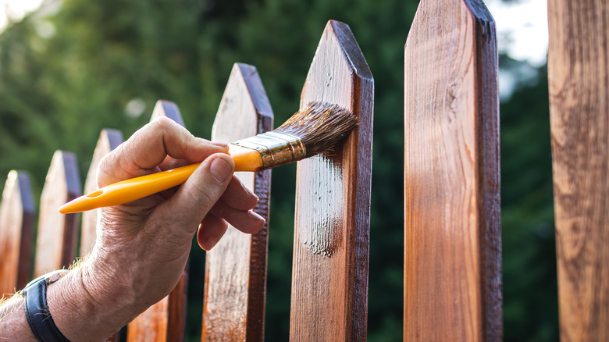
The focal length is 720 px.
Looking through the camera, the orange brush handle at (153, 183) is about 525 mm away.
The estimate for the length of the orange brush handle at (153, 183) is 150 mm.
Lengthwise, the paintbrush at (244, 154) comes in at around 237 mm.
